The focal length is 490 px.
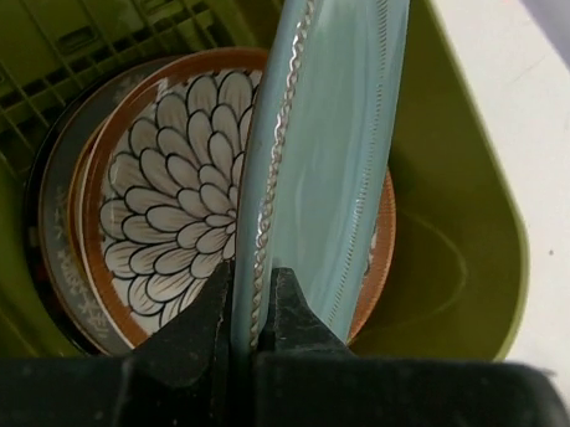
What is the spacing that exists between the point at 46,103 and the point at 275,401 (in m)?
0.31

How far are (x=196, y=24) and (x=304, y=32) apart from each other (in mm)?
272

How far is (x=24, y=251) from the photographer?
26.7 centimetres

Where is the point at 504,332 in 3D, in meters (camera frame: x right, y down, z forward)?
(0.132, 0.071, 0.292)

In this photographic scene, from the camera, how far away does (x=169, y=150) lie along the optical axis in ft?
0.93

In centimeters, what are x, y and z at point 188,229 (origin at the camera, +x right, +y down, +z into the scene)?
(-5.9, 0.9, 29.4)

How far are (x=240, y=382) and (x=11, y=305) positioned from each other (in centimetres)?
24.4

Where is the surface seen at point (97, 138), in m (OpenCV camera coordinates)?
(-0.098, -0.039, 0.253)

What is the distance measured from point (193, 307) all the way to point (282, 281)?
0.091 ft

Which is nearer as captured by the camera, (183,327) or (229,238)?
(183,327)

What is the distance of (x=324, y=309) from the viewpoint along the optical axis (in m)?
0.24

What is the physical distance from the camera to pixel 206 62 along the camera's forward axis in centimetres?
28.1

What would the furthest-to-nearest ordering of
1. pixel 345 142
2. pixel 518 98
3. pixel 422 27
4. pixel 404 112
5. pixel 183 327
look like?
pixel 518 98 > pixel 404 112 > pixel 422 27 > pixel 345 142 > pixel 183 327

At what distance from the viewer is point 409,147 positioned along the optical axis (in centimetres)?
32.1

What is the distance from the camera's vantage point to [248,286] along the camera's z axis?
97 mm

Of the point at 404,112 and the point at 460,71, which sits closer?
the point at 460,71

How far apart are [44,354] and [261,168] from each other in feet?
0.84

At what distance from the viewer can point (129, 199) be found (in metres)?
0.27

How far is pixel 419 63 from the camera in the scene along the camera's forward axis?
0.28 meters

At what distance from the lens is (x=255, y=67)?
0.30 metres

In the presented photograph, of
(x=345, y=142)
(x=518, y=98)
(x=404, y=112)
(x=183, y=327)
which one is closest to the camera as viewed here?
(x=183, y=327)

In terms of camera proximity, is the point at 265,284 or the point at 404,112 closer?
the point at 265,284

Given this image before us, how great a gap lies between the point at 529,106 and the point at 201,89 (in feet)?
1.49
